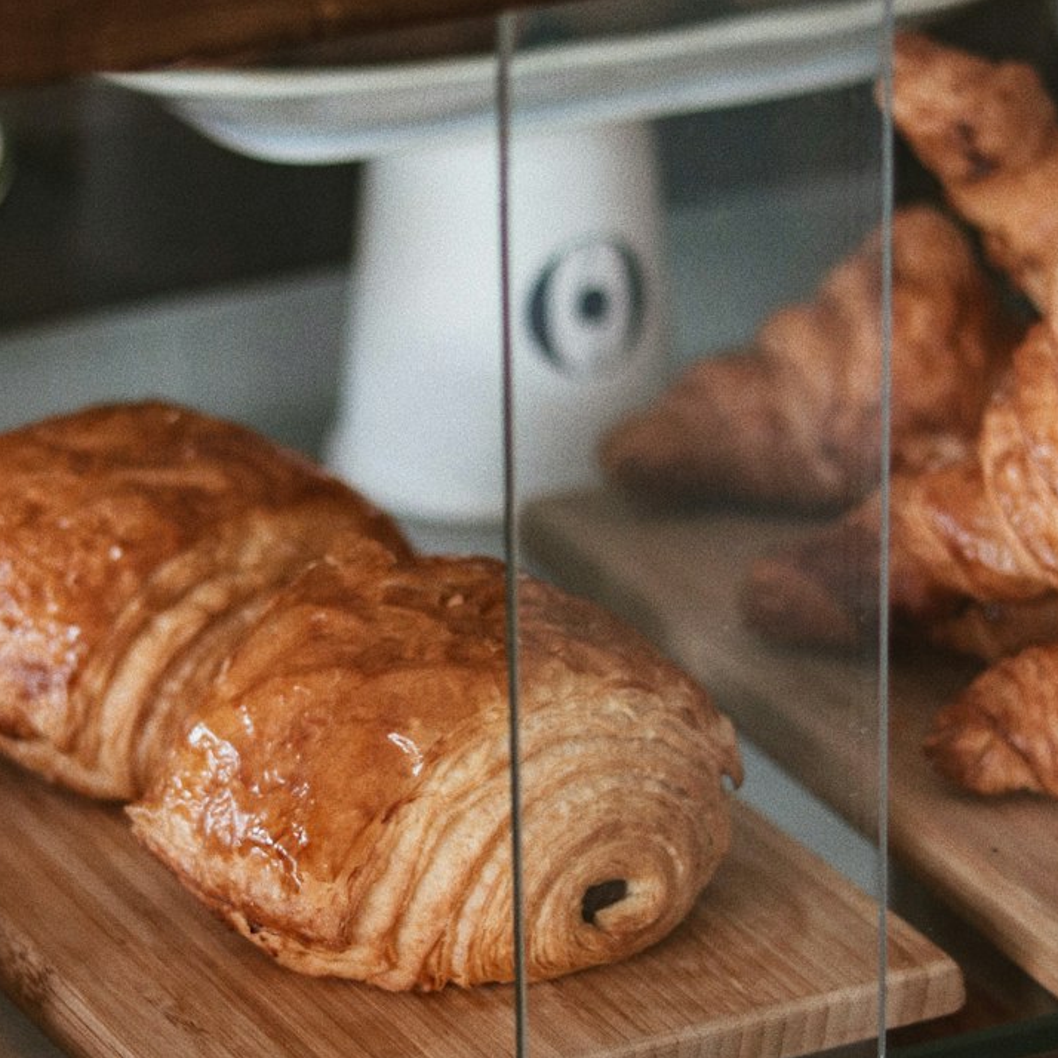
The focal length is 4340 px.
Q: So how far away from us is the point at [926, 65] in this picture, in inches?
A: around 31 inches
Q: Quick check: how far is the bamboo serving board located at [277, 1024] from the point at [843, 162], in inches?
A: around 8 inches
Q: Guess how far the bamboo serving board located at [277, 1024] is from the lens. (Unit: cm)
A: around 84 centimeters
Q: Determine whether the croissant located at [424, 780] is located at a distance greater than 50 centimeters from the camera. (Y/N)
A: Y
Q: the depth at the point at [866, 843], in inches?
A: around 32 inches
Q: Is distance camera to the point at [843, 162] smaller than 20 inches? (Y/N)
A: N
